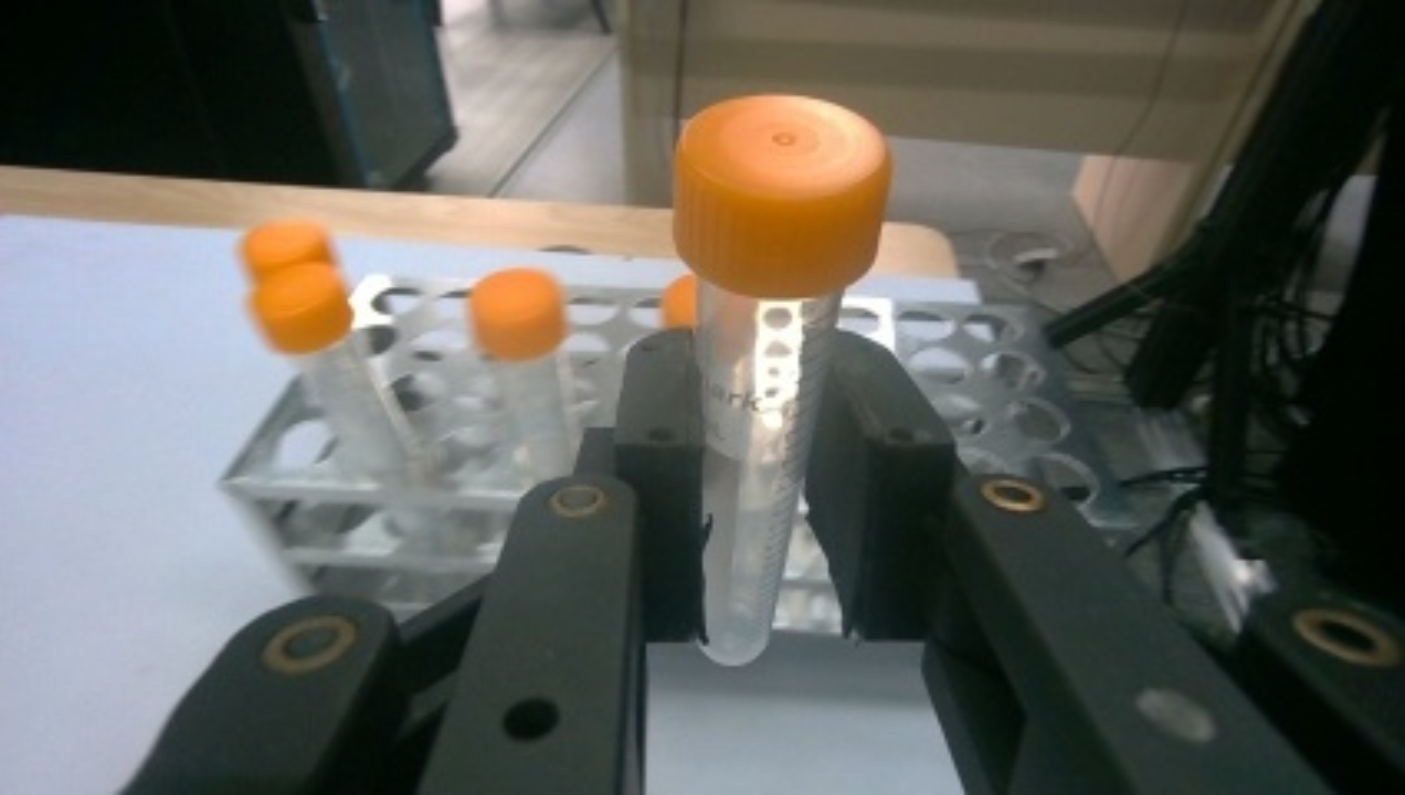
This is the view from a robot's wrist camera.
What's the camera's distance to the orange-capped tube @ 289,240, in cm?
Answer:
18.0 centimeters
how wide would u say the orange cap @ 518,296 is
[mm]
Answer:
21 millimeters
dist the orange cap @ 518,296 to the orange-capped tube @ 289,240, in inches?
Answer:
2.8 inches
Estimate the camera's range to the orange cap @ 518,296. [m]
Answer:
0.156 meters
